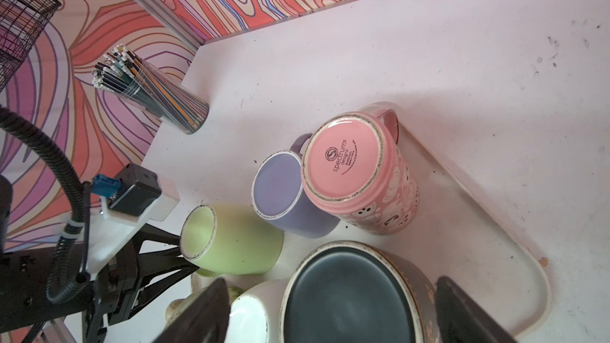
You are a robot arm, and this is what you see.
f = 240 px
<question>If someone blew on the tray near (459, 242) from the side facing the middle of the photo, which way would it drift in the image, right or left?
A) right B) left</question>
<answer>A)</answer>
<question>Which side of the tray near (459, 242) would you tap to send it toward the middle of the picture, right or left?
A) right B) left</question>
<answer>A)</answer>
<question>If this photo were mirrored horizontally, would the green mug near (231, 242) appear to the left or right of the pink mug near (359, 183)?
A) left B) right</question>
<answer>B)</answer>
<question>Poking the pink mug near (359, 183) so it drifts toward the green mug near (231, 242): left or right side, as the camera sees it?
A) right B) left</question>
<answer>A)</answer>
